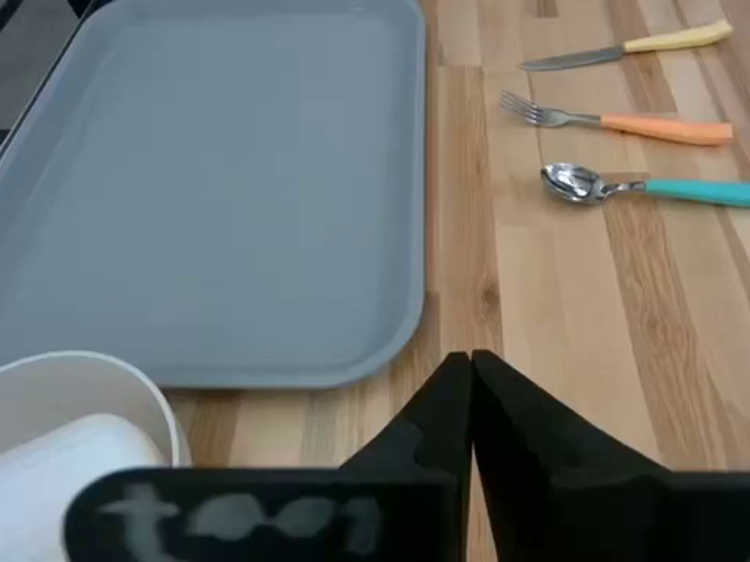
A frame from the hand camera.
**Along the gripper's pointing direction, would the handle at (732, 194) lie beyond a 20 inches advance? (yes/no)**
No.

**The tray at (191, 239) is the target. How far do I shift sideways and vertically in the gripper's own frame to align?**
7.9 inches left / 1.8 inches down.

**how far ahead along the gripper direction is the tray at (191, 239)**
11.5 inches.

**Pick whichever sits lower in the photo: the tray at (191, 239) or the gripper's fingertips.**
The gripper's fingertips.

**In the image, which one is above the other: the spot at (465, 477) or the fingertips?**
The fingertips.

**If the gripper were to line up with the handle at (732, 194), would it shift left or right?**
Right.

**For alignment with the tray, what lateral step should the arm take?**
7.9 inches left.

